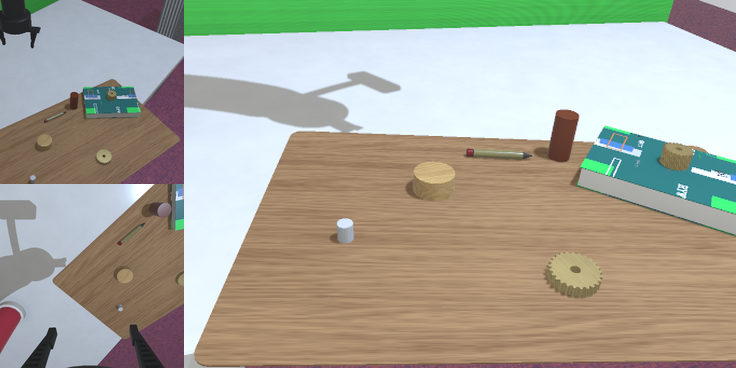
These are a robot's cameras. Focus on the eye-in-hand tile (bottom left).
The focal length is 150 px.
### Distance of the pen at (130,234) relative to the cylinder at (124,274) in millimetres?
113

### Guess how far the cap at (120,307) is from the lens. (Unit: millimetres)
498

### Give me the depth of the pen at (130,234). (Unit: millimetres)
395

